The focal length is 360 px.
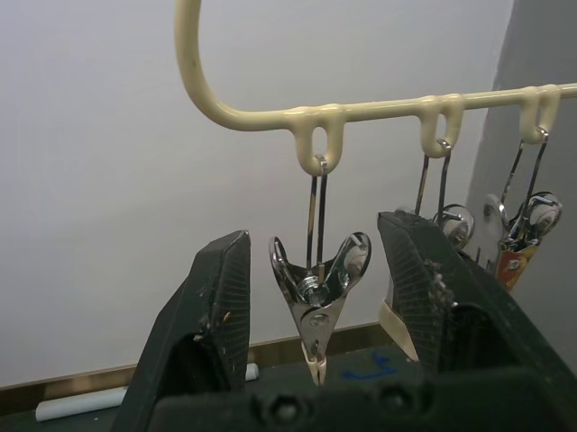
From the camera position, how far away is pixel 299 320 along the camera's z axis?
0.138 m

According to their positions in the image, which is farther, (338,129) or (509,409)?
(338,129)

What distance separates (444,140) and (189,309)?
0.156 meters

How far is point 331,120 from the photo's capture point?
14.5 centimetres

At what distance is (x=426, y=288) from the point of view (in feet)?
0.232

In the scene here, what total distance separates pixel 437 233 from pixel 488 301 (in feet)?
0.068

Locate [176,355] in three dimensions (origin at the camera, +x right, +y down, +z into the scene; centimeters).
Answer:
(-2.1, 2.5, 6.3)

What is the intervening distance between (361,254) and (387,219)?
0.015 m

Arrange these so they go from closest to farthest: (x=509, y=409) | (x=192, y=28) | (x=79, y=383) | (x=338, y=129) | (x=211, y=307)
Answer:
(x=509, y=409)
(x=211, y=307)
(x=192, y=28)
(x=338, y=129)
(x=79, y=383)

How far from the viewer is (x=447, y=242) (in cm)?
7.8

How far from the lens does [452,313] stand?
64 mm

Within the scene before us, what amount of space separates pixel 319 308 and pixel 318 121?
0.073 metres

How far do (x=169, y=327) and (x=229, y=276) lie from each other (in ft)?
0.057

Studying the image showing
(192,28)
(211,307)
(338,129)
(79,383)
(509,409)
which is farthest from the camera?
(79,383)

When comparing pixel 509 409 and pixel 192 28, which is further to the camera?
pixel 192 28

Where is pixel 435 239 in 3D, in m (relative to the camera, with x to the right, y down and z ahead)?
(0.032, 0.006, 0.079)

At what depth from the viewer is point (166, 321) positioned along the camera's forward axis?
7.0 cm

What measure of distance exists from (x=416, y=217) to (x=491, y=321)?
1.40 inches

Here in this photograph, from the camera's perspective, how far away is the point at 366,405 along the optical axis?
53mm

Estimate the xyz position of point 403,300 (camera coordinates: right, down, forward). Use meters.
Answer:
(0.027, 0.021, 0.087)

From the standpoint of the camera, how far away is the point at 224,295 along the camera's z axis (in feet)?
0.246

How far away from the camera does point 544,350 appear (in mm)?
61

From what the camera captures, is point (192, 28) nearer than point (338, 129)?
Yes
